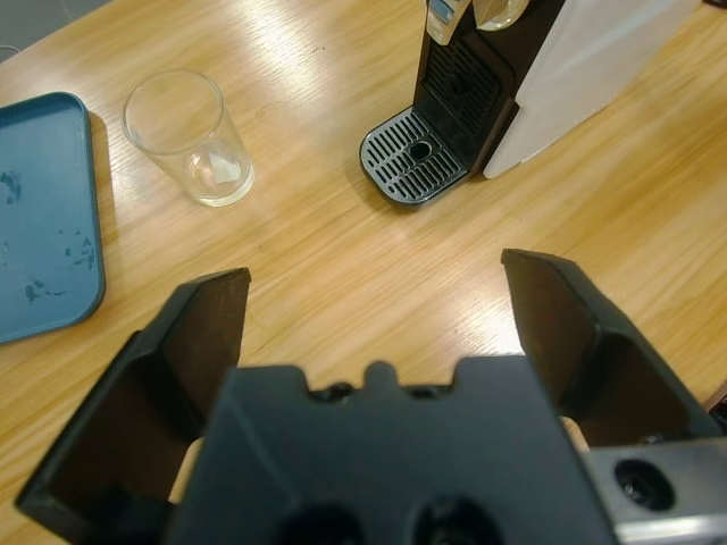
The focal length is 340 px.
Straight-line distance, the grate at 407,161 to the white coffee machine at 498,95, in millimeters? Number only. 95
Tell me the width of the grate at 407,161 in the real world. In millimeters, please. Number only. 70
